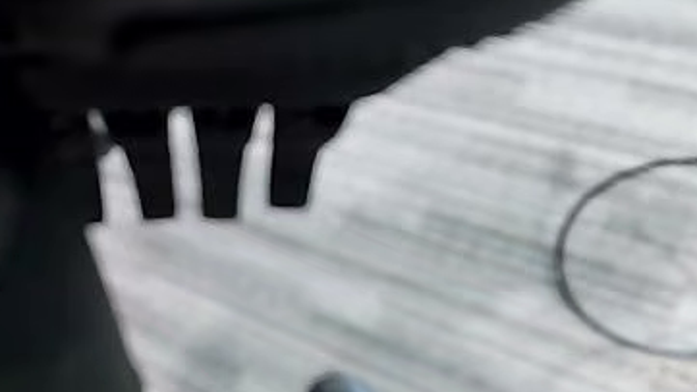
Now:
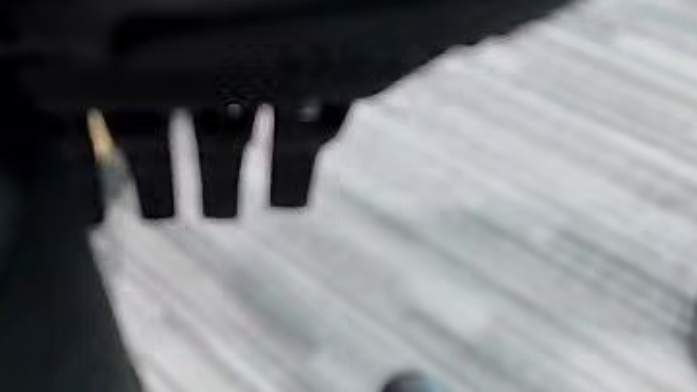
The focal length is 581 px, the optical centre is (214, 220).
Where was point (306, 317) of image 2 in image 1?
[225, 346]
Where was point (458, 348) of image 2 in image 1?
[366, 341]
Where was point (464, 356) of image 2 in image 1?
[373, 347]
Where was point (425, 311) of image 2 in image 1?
[330, 314]
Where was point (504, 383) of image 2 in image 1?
[413, 363]
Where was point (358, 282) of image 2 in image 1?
[265, 301]
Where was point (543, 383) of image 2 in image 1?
[446, 355]
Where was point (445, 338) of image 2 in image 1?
[352, 335]
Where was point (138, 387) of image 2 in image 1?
on the gripper
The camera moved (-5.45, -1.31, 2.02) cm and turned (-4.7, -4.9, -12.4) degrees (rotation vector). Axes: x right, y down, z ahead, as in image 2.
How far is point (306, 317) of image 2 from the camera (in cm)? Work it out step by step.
In image 1: (225, 346)
Lens distortion: small
Corrected for the turn = (225, 346) rotated by (4.7, 4.9, 12.4) degrees = (252, 302)
Disparity in x = 252 - 306 = -54 px
Pixels from centre = 252 - 214 = 38 px
Depth = (focal length * move right - pixels from centre * move ahead) / disparity = (581 * (-5.45) - 38 * 2.02) / (-54) = (-3166.45 - 76.76) / (-54) = -3243.21 / (-54) = 60.1 cm
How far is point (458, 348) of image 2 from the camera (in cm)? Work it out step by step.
In image 1: (366, 341)
Lens distortion: small
Corrected for the turn = (366, 341) rotated by (4.7, 4.9, 12.4) degrees = (392, 330)
Disparity in x = 392 - 458 = -66 px
Pixels from centre = 392 - 214 = 178 px
Depth = (focal length * move right - pixels from centre * move ahead) / disparity = (581 * (-5.45) - 178 * 2.02) / (-66) = (-3166.45 - 359.56) / (-66) = -3526.01 / (-66) = 53.4 cm
